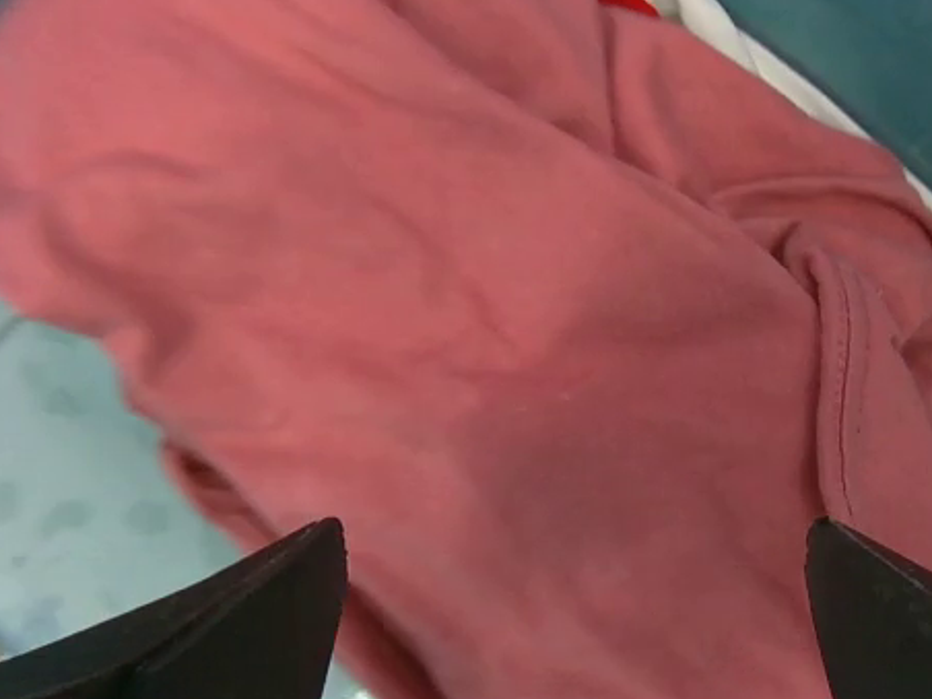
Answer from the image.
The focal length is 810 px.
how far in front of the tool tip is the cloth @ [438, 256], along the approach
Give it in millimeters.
Something like 64 millimeters.
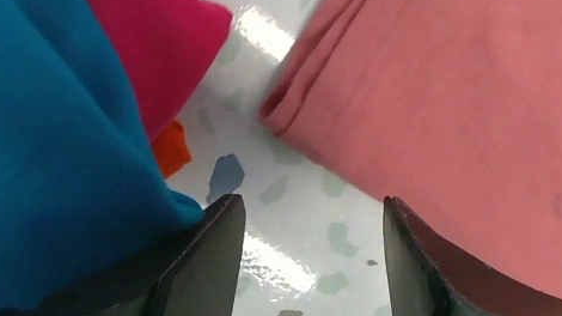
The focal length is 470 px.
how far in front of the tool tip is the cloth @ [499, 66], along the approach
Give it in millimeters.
Something like 80 millimeters.
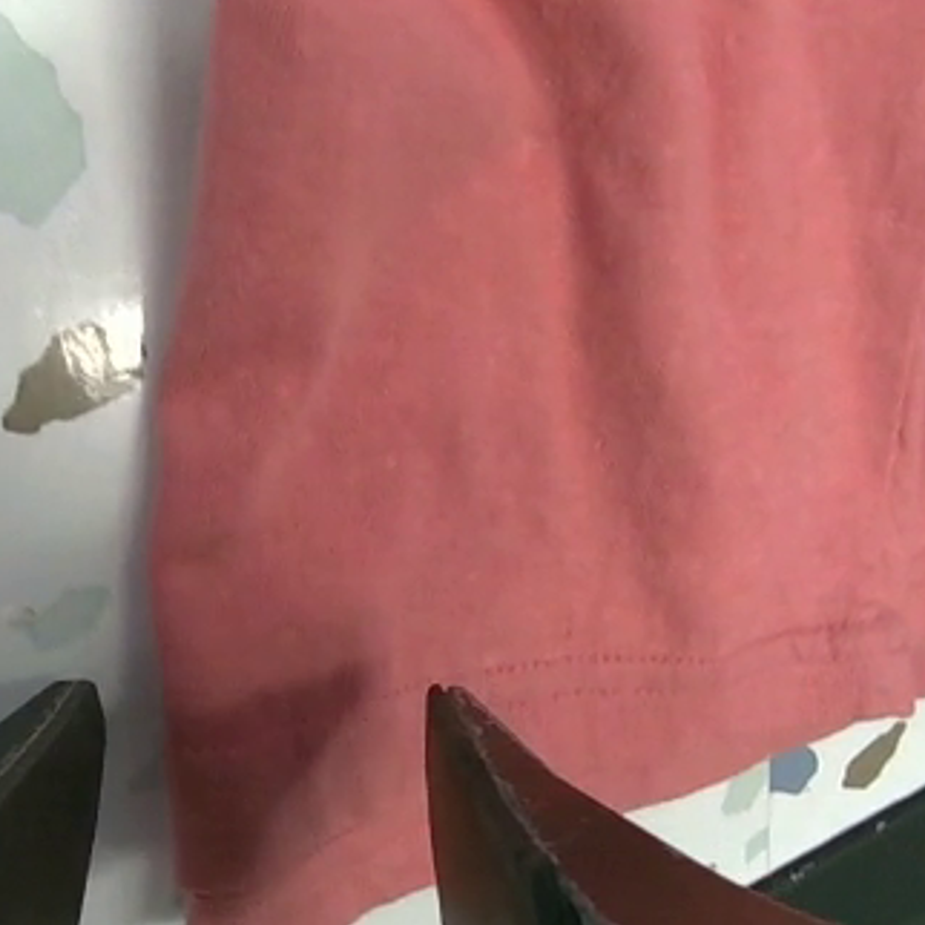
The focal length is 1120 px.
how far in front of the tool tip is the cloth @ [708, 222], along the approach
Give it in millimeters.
Something like 70 millimeters.
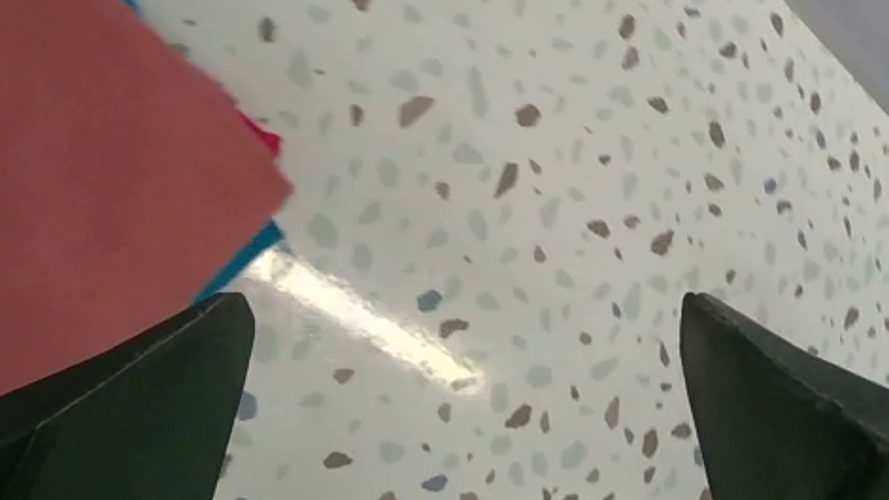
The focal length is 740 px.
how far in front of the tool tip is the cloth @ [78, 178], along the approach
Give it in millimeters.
Something like 102 millimeters.
